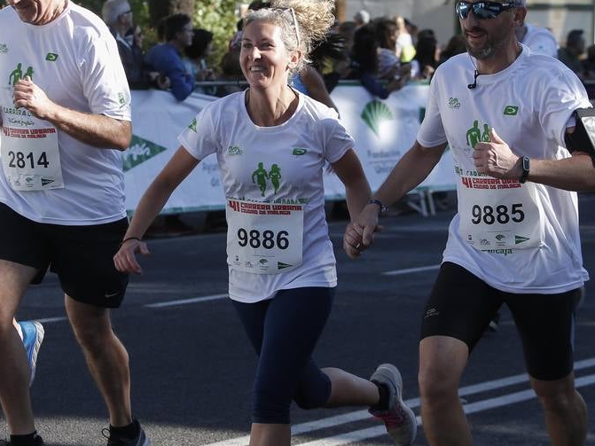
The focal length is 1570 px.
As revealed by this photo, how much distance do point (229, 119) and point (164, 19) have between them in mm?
9178

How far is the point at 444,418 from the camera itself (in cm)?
478

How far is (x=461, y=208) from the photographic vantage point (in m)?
5.04

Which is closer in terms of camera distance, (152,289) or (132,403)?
(132,403)

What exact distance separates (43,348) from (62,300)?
1.79m

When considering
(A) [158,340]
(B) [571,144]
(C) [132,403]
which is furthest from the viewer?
(A) [158,340]

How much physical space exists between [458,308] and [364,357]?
360 centimetres

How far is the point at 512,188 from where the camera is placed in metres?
4.90

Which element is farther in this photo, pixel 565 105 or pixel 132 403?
pixel 132 403

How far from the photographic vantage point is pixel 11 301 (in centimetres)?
547

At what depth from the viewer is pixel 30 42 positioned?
558 centimetres

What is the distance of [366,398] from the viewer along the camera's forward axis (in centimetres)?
545

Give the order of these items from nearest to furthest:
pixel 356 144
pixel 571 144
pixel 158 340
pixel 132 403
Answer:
pixel 571 144 → pixel 132 403 → pixel 158 340 → pixel 356 144

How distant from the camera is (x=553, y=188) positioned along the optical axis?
192 inches

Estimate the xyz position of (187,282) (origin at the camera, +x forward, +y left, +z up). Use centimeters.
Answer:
(1119, 78, -42)

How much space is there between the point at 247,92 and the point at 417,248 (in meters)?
8.32

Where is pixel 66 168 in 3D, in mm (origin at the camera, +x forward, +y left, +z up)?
(5622, 824, 196)

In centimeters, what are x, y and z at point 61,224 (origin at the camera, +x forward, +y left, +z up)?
(560, 84, -1)

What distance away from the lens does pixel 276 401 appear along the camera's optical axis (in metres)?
4.75

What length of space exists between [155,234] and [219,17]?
24.0m

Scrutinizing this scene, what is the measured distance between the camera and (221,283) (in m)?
11.1

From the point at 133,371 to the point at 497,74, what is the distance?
3.61 metres

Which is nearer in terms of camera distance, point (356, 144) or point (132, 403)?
point (132, 403)
